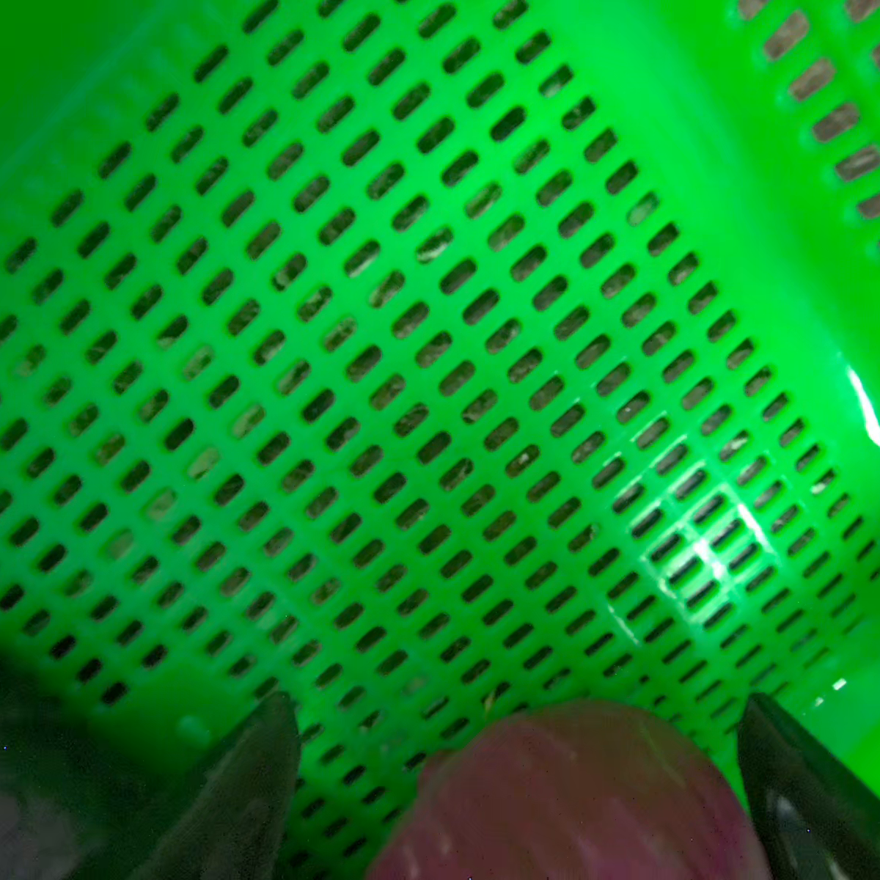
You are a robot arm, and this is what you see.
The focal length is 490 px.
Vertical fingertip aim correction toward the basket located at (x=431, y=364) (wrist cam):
up
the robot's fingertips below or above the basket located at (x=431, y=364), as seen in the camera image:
below
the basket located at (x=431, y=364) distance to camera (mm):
104
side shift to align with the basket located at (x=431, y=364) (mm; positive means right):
-16
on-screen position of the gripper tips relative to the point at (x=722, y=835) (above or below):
above
